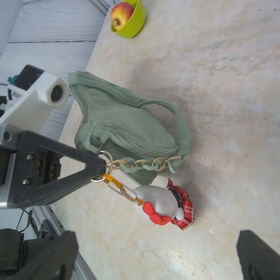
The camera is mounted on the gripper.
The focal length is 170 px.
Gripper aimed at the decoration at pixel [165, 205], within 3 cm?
no
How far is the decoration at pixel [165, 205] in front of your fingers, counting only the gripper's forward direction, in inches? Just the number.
3.1
